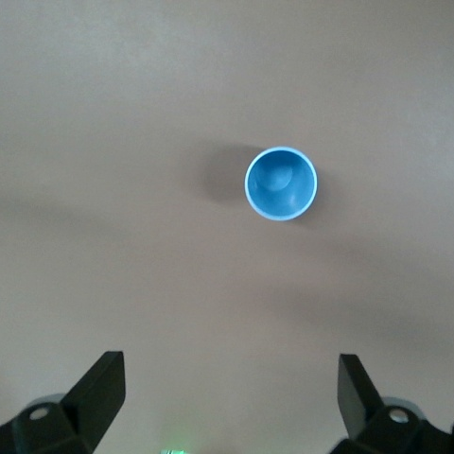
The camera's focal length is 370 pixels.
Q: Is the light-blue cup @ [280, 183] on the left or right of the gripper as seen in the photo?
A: Right
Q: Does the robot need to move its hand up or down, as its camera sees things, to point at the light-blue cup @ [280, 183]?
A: Up
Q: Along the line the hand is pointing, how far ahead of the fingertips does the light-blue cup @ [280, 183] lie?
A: 0.343m
